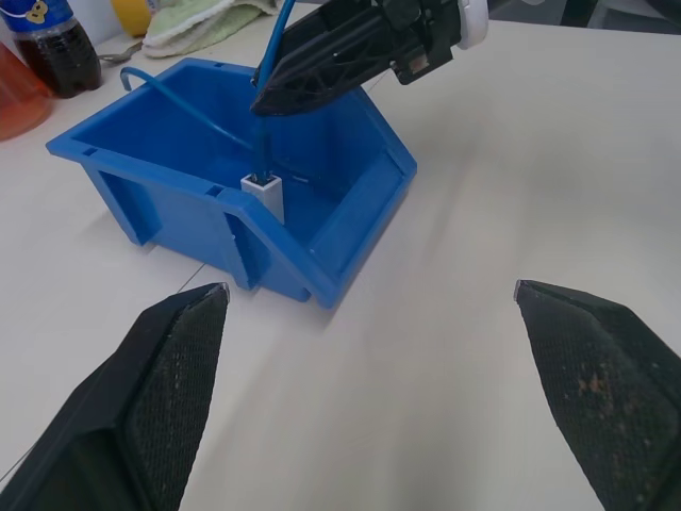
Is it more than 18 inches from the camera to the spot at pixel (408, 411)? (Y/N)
N
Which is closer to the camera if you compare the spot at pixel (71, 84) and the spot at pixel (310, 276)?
the spot at pixel (310, 276)
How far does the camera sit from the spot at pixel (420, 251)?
10.4 inches
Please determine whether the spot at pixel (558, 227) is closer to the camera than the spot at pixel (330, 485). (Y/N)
N
